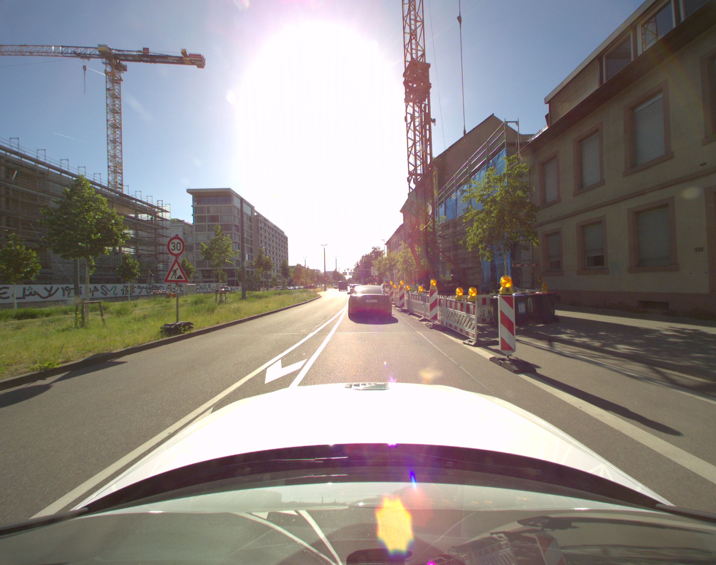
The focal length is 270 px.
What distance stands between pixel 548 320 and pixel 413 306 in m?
5.30

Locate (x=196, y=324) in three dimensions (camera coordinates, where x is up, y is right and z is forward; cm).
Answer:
(-140, -538, 868)

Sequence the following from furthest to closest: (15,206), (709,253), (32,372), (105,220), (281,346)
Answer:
(15,206) > (105,220) > (709,253) > (281,346) > (32,372)

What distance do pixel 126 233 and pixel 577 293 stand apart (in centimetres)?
1960

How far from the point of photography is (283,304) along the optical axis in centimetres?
1799

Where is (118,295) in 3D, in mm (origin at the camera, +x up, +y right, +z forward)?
(-2299, -40091, 44011)

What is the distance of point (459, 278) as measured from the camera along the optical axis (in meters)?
15.0

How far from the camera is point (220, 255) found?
2035 cm

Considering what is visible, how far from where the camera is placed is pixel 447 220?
53.7 feet

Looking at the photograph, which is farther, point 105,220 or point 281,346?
point 105,220

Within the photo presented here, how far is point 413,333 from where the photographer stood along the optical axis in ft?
26.9

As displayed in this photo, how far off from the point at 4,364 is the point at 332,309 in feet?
38.0

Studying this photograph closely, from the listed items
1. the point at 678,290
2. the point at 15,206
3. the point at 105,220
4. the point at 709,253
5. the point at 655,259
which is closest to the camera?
the point at 709,253

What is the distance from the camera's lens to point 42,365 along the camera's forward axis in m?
4.64

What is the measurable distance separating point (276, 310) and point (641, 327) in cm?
1419

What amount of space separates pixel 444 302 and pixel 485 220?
509cm

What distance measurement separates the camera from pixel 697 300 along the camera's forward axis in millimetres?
7964

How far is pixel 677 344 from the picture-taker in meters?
5.74

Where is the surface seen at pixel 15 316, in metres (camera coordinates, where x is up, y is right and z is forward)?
(-2.13, -21.13, 16.26)

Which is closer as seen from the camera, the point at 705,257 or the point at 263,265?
the point at 705,257

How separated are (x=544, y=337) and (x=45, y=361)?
11.2 meters

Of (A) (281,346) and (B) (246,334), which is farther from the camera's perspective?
(B) (246,334)

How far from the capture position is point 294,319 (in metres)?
11.7
